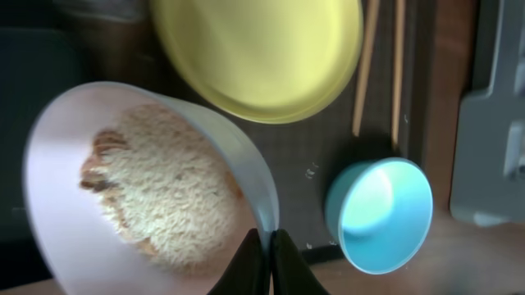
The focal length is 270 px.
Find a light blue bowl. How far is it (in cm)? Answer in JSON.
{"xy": [378, 210], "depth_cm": 32.1}
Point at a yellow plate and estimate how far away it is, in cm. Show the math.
Location: (263, 53)
Endpoints: (172, 61), (356, 61)
Span in pixels = 356 − 172 = 184 px
True span ≈ 17.0 cm
Depth = focal length × true span ÷ span in pixels = 270 × 17.0 ÷ 184 = 24.9 cm
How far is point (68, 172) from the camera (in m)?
0.119
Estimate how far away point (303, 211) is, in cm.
28.8
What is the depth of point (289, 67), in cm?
25.7
